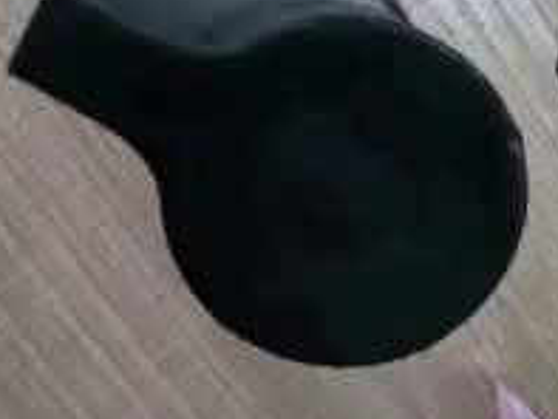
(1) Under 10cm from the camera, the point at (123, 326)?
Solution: No.
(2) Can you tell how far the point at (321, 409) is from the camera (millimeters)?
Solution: ~237mm.
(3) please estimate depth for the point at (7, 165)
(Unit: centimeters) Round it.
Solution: ~21cm.
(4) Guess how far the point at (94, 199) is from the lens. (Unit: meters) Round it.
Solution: ~0.21m.
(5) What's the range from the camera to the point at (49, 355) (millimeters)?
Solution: ~224mm.
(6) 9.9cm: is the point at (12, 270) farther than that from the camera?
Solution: Yes.
